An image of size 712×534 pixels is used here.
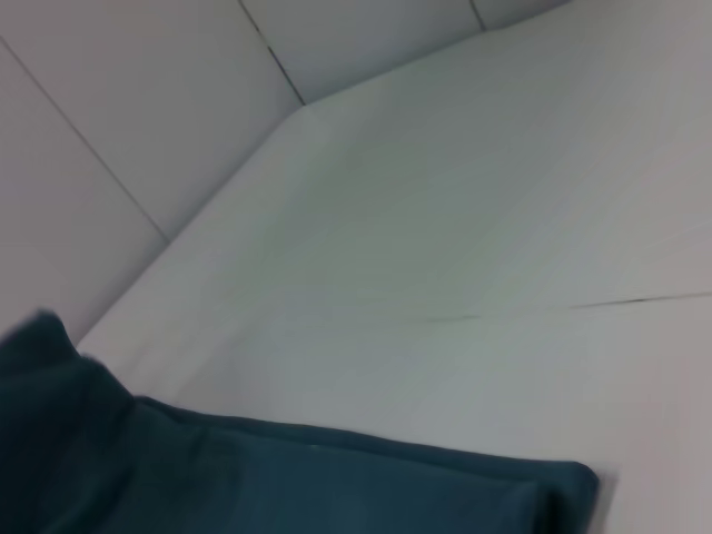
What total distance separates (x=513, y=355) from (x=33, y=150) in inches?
27.78

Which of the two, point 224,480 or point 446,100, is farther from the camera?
point 446,100

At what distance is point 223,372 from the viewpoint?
1.922 feet

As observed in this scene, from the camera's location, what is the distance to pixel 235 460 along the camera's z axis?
1.548 feet

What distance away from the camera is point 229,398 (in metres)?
0.54

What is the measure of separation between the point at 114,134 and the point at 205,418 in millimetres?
552

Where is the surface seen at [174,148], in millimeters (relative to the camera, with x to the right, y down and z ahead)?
(-281, -180, 1012)

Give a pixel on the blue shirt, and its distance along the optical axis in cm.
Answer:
(223,480), 46.1 cm

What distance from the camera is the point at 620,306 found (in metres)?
0.39

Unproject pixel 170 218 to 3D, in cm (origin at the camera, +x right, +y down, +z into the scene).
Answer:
(-28.3, -7.4, 100.0)

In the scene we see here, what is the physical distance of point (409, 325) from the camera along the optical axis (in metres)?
0.49

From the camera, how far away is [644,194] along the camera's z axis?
45.8 cm

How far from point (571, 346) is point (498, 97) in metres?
0.42

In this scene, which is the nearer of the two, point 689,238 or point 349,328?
point 689,238

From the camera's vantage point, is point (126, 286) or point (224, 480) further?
point (126, 286)

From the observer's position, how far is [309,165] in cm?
90.3

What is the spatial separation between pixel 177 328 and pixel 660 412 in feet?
1.72

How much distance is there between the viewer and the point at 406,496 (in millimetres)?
363
